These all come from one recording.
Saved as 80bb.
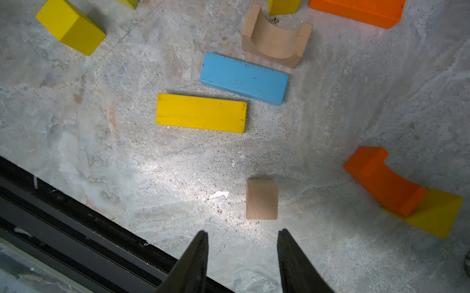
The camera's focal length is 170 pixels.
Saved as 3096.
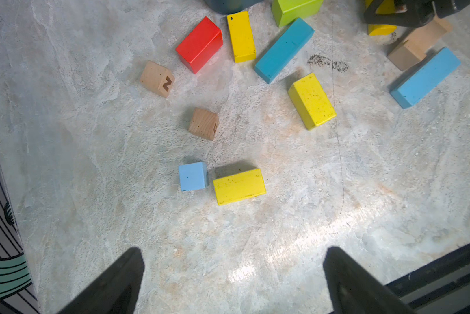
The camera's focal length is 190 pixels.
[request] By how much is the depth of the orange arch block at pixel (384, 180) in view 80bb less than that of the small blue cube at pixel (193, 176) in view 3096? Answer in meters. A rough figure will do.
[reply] 0.07 m
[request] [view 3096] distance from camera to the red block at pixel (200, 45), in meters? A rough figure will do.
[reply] 0.25 m
